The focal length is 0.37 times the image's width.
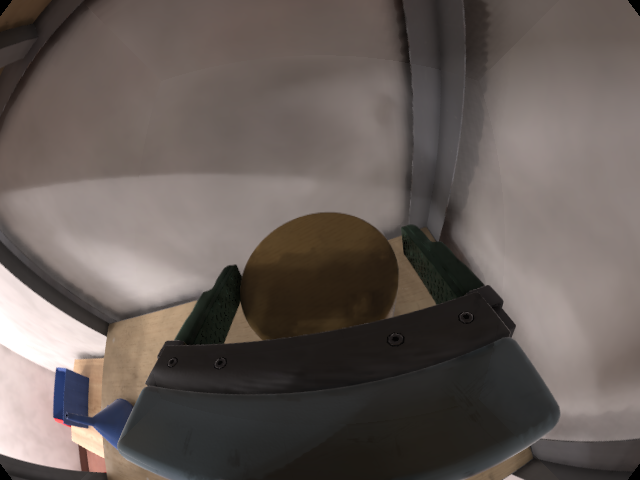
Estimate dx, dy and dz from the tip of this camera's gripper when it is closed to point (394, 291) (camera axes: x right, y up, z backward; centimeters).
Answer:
(4.0, -1.5, 3.3)

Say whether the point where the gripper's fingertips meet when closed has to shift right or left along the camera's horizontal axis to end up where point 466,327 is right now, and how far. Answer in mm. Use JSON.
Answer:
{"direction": "right", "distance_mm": 39}

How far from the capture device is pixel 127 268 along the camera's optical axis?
0.295 m

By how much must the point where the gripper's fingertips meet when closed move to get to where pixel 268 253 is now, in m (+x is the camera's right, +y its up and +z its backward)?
(-0.034, 0.004, -0.002)

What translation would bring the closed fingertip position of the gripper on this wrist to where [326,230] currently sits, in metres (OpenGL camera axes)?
(0.005, 0.019, -0.003)

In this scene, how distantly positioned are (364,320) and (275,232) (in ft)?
0.289

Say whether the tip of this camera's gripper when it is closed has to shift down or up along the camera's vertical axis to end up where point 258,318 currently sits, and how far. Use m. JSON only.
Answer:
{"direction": "down", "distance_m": 0.032}

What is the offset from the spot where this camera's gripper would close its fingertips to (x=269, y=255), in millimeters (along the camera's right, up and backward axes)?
(-33, 2, -1)

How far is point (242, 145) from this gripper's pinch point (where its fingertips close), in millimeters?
147

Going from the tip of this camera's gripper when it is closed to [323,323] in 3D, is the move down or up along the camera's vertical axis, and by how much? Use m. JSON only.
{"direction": "down", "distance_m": 0.031}

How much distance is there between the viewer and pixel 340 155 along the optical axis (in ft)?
0.822

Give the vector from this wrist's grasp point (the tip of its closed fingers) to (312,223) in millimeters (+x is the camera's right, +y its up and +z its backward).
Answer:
(-5, 24, -10)

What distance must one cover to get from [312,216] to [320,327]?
0.262 ft

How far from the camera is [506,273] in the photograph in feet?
0.759

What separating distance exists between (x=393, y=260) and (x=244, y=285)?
93 millimetres

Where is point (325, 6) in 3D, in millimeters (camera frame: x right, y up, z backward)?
(5, 196, -128)

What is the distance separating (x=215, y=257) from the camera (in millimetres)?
326

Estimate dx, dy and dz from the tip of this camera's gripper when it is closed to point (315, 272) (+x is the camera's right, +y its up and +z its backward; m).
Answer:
(-0.002, -0.007, 0.015)

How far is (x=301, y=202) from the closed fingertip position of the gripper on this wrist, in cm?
15.1

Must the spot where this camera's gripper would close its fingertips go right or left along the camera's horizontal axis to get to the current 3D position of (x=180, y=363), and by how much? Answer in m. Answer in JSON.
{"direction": "left", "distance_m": 0.045}
